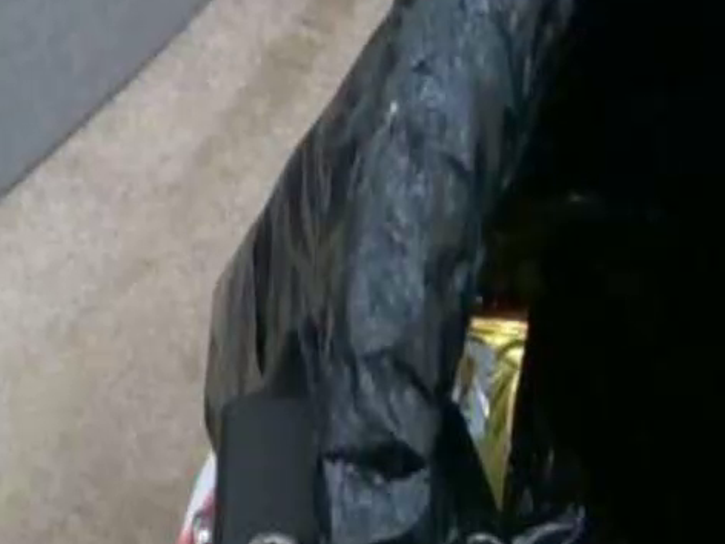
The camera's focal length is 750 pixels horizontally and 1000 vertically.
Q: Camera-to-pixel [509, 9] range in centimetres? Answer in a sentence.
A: In this image, the depth of pixel [509, 9] is roughly 11.4 cm.
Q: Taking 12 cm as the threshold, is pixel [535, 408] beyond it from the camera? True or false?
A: true
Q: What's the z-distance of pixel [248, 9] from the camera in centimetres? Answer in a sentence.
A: The camera is separated from pixel [248, 9] by 77.8 cm.
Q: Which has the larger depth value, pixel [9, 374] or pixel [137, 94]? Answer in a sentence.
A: As for pixel [9, 374] and pixel [137, 94], the farther away is pixel [137, 94].
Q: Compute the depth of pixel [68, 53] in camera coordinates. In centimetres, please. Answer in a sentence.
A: From where the picture was taken, pixel [68, 53] is about 58.7 cm away.
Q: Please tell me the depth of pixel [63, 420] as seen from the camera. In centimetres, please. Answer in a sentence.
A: In this image, the depth of pixel [63, 420] is roughly 48.6 cm.
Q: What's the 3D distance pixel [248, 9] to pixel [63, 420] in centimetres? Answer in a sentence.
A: Measured point to point, pixel [248, 9] and pixel [63, 420] are 40.9 cm apart.
